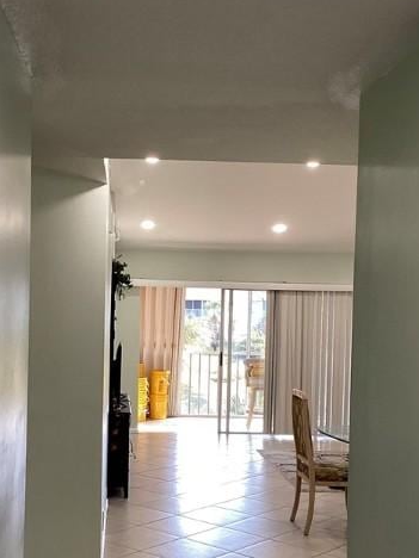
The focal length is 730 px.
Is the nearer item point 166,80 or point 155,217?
point 166,80

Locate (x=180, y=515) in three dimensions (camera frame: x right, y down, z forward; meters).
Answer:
(-0.22, 1.87, 5.62)

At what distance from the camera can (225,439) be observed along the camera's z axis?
30.4 feet

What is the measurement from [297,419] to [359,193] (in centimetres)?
361

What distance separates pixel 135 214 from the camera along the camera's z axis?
6.88m

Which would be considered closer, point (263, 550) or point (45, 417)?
point (45, 417)

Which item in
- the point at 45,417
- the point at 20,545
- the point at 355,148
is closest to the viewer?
the point at 20,545

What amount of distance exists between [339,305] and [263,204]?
3.49 m

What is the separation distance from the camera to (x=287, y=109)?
8.04 ft

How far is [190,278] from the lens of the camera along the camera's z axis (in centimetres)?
938

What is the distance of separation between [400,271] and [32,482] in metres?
2.29

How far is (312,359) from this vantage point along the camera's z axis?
30.8ft

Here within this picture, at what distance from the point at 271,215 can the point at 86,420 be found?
11.9ft

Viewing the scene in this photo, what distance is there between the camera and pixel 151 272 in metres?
9.32

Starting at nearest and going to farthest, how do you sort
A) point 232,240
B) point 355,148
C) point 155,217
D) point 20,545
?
point 20,545 < point 355,148 < point 155,217 < point 232,240

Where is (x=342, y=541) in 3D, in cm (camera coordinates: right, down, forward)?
(95, 189, 517)

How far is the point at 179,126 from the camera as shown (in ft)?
8.86

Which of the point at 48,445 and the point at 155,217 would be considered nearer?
the point at 48,445

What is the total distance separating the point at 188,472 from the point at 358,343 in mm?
5250

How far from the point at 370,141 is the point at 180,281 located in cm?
713

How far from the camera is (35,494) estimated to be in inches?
138

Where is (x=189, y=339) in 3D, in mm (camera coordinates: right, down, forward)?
(-320, 950, 11399)

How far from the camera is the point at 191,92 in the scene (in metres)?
2.30
